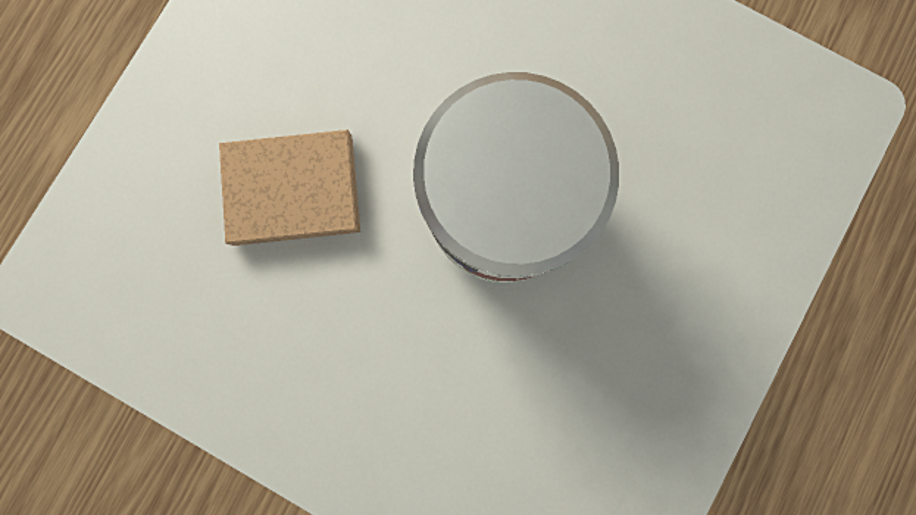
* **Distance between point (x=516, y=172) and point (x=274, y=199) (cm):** 14.4
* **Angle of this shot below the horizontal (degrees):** 87
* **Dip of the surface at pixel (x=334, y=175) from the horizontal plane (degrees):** 0
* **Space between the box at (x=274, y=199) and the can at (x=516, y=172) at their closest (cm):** 3.3
